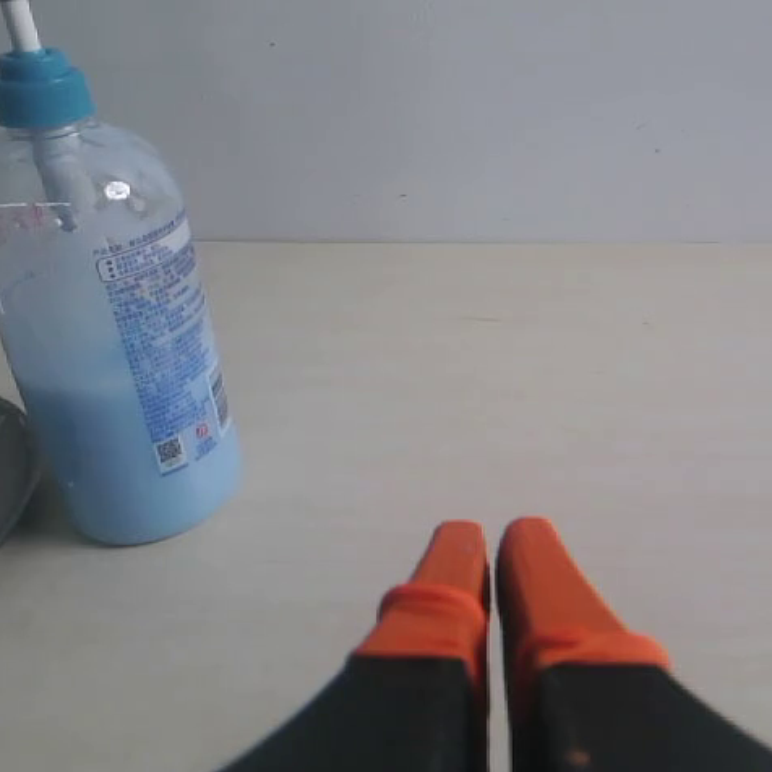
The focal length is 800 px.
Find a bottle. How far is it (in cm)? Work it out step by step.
Pixel: (114, 357)
Edge pixels: (10, 50), (187, 529)
Apparent span = √((187 − 10)² + (529 − 50)²) = 511 px
Physical span ≈ 20.0 cm
Distance from the camera = focal length × physical span / apparent span = 800 × 20.0 / 511 = 31.3 cm
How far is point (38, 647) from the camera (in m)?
0.321
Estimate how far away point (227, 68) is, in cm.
58.2
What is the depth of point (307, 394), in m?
0.467
